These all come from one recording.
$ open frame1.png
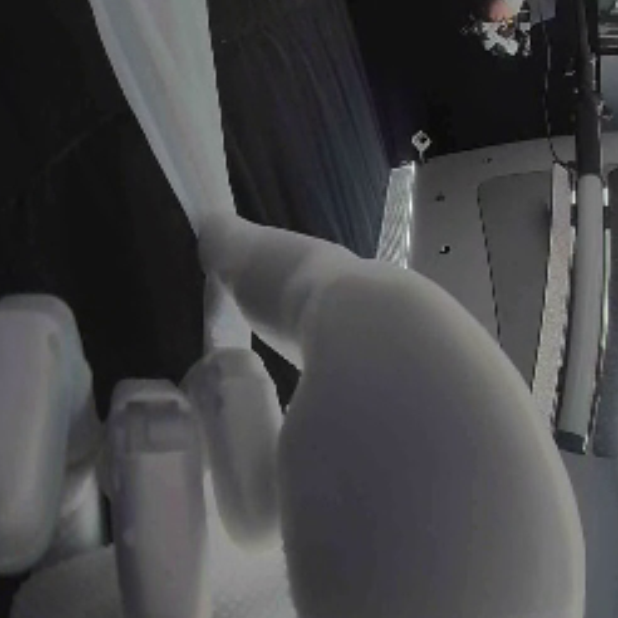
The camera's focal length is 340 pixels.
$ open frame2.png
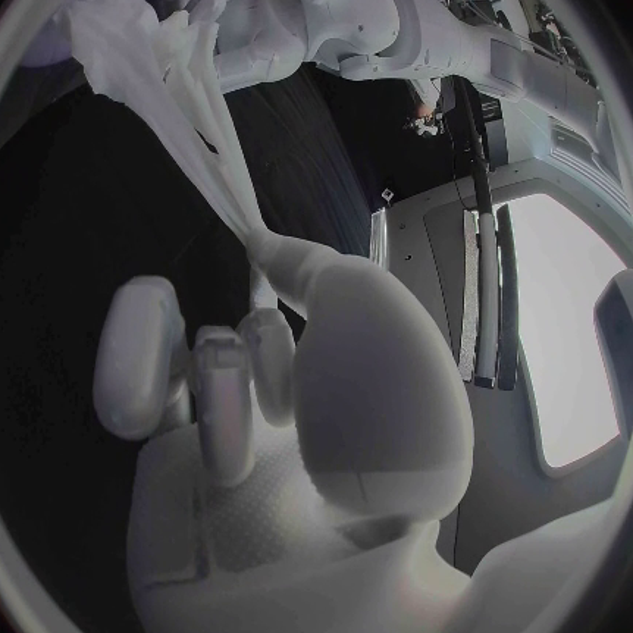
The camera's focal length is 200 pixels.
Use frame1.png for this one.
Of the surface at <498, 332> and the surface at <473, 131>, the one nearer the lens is the surface at <498, 332>.
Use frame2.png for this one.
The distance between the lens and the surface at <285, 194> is 1.0 metres.
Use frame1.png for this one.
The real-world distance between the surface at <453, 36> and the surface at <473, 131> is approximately 0.6 metres.
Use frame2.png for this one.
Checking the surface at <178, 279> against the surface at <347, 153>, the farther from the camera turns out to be the surface at <347, 153>.
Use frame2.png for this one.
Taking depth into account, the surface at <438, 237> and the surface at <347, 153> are 1.4 metres apart.
